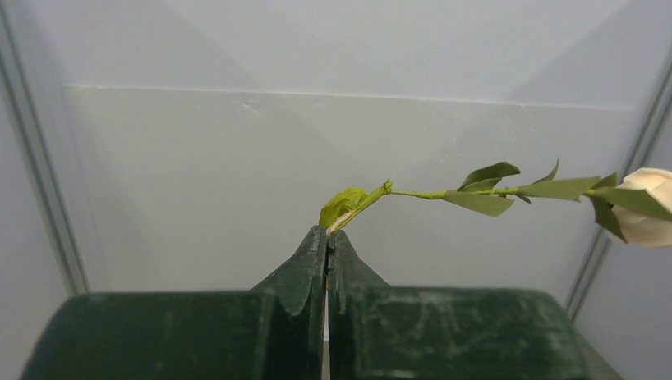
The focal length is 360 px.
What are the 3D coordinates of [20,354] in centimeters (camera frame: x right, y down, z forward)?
(-51.7, 26.9, 56.7)

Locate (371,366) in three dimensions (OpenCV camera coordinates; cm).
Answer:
(0.3, 1.5, 3.0)

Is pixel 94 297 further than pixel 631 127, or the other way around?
pixel 631 127

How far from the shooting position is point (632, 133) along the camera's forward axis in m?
0.776

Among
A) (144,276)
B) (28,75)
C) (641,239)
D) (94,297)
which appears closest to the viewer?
(94,297)

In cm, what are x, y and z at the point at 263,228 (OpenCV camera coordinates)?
(-15.2, 8.1, 74.2)

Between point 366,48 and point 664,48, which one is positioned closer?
point 366,48

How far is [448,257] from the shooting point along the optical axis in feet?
2.771

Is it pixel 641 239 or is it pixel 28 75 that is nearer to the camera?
pixel 641 239

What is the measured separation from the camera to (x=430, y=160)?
0.734 metres

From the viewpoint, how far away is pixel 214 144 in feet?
2.145

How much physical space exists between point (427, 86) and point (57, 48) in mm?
619

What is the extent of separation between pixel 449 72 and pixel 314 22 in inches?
10.41

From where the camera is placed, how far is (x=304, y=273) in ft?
0.303

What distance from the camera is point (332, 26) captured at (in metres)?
0.589

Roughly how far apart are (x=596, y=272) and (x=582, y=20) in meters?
0.611

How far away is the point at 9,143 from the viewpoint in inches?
21.05

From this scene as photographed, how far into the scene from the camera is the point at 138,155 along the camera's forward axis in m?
0.640

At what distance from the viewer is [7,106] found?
519 millimetres

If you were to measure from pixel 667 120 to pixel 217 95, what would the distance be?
90.1cm

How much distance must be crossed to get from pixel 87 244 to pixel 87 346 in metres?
0.816

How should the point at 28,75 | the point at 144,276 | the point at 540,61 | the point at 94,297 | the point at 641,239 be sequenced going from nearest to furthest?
the point at 94,297
the point at 641,239
the point at 28,75
the point at 540,61
the point at 144,276

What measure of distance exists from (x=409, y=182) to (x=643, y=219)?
0.543 metres
